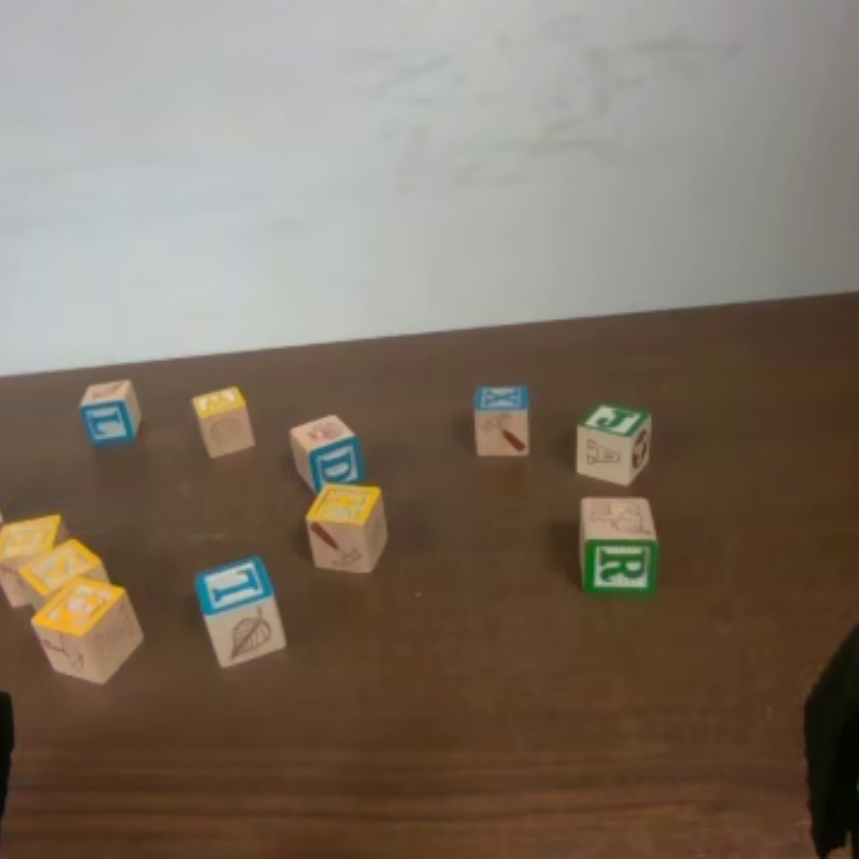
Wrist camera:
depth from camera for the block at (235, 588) 330 millimetres
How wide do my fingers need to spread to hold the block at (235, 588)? 29 millimetres
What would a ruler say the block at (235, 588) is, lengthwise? 41 millimetres
